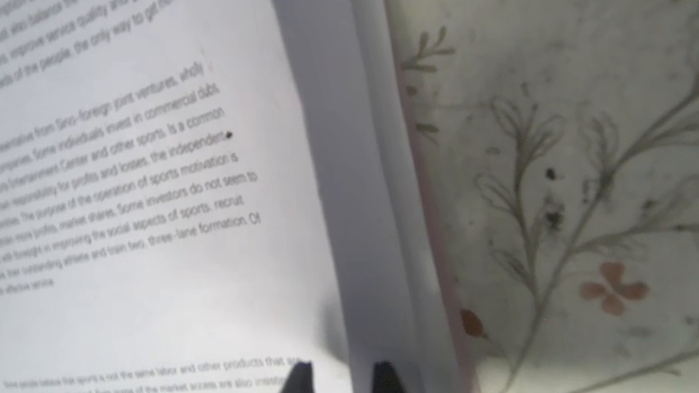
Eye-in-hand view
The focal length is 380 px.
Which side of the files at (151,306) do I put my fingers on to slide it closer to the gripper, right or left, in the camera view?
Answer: left
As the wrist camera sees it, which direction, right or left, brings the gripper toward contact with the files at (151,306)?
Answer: left
